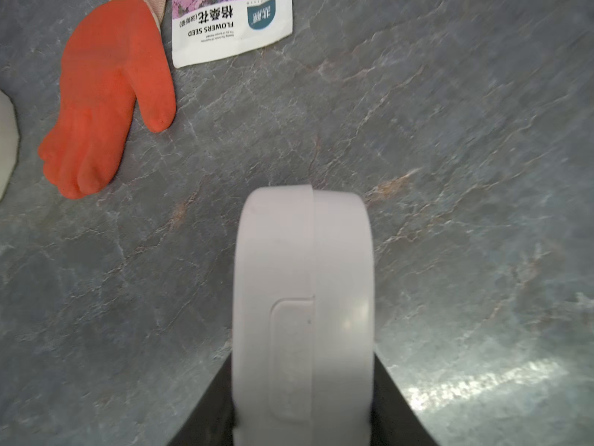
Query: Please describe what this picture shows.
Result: A rounded white plastic object is seen close up above a dark grey marbled surface, with an orange glove and part of a flower seed packet near the top left.
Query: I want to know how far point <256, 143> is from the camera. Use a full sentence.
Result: Seen from the camera, point <256, 143> lies at a depth of 198mm.
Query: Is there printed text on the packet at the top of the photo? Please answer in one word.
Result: Yes
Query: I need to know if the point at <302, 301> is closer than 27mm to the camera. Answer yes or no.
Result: No
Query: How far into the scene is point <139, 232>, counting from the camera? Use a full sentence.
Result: In camera coordinates, point <139, 232> has a depth of 214mm.
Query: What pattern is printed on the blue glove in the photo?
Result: The glove is orange, not blue.
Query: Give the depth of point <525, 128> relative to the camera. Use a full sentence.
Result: The range from the camera to point <525, 128> is 158mm.
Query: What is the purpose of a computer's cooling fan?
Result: It moves air through the computer to carry heat away from its components.
